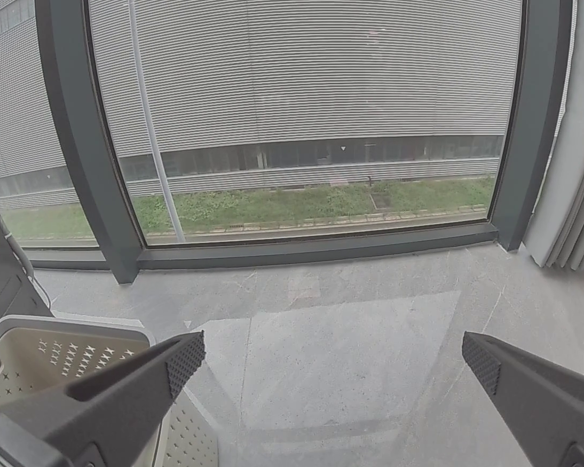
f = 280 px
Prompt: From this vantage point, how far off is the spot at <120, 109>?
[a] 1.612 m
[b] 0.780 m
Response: b

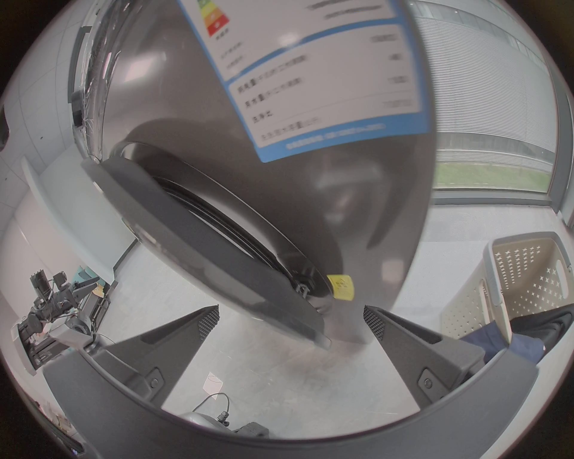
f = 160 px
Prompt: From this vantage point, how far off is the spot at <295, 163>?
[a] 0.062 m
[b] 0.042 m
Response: a

